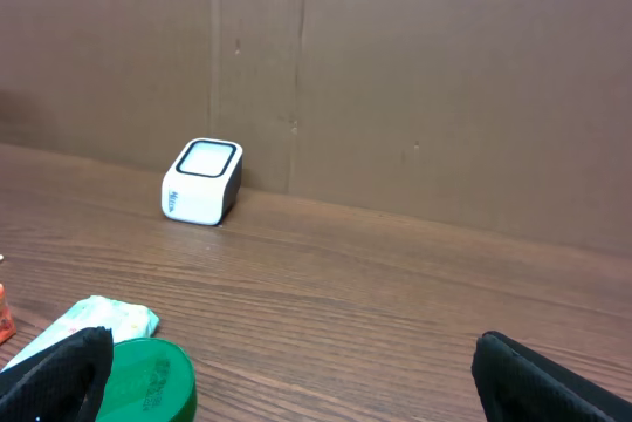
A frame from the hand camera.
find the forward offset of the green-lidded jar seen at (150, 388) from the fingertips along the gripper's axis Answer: around 0.068 meters
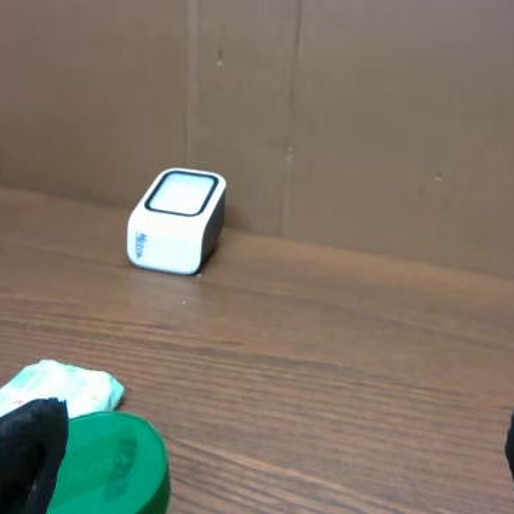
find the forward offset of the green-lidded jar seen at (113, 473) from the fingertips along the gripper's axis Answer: around 0.068 meters
